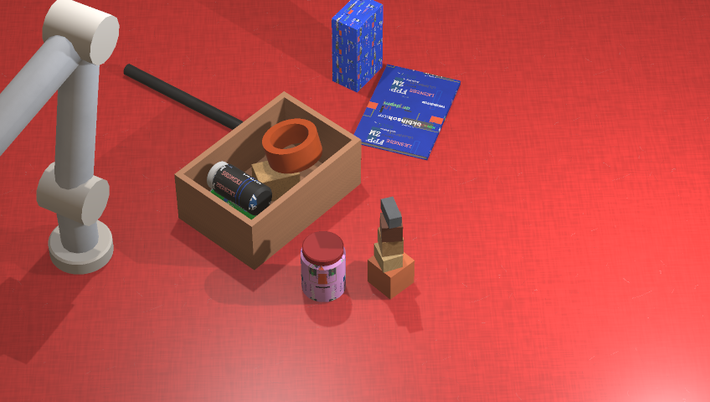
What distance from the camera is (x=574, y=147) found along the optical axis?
3.934 meters

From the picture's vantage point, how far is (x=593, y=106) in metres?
4.013

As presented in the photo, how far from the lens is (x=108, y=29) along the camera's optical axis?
342.7 cm

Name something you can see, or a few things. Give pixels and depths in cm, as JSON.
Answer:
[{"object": "hammer", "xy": [182, 96], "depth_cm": 400.1}, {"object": "jar", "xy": [239, 188], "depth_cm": 369.8}]

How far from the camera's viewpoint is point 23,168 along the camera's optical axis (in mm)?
3897

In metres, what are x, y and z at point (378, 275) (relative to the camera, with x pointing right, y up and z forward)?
(0.042, -0.137, 3.654)

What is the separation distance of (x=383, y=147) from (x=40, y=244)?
27.44 inches

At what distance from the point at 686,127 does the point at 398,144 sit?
578mm

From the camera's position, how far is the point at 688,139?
3.949 metres

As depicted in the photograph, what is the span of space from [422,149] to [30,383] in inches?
35.84

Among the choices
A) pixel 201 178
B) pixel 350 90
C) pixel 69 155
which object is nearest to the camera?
pixel 69 155

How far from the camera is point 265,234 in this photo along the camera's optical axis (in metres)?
3.681

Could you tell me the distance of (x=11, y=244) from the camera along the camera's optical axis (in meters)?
3.760

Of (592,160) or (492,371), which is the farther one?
(592,160)

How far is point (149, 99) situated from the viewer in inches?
158.68

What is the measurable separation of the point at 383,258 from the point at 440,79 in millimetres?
580

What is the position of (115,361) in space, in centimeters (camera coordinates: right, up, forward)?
(-43.0, -28.7, 356.8)

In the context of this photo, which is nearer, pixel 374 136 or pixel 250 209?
pixel 250 209
